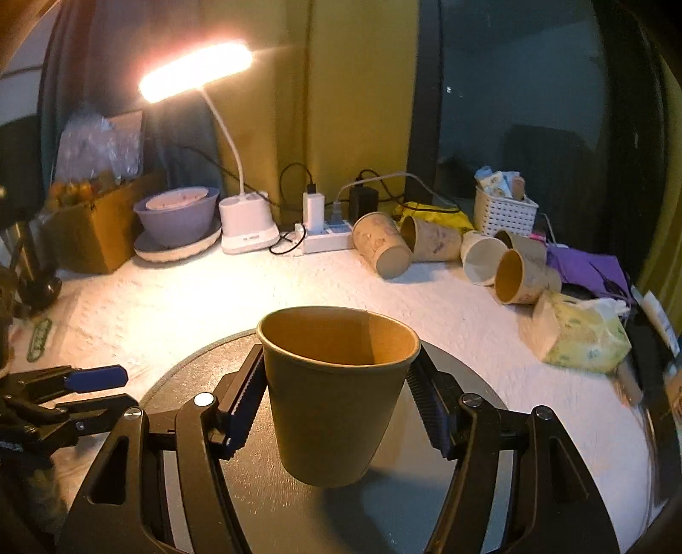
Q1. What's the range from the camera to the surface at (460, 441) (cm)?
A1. About 6.1 centimeters

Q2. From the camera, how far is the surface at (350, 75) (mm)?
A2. About 322 millimeters

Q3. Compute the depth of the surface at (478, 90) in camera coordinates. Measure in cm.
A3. About 38.3 centimeters

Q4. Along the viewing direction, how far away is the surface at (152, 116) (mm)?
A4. About 369 millimeters

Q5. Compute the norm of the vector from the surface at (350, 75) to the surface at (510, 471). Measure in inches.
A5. About 20.2 inches

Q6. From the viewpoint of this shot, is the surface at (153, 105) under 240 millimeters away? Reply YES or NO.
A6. NO

